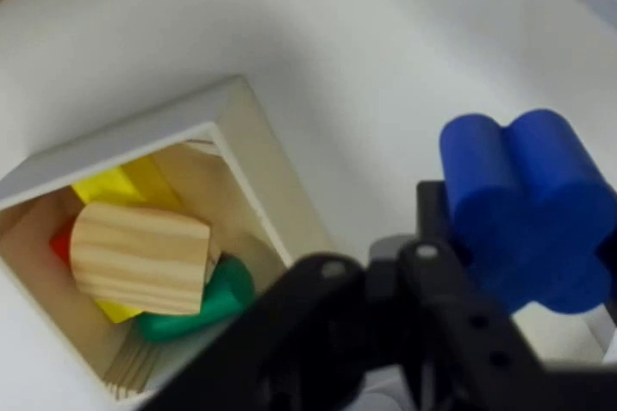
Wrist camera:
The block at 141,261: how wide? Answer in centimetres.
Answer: Best guess: 7.1 centimeters.
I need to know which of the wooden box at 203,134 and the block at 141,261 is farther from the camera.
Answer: The block is farther.
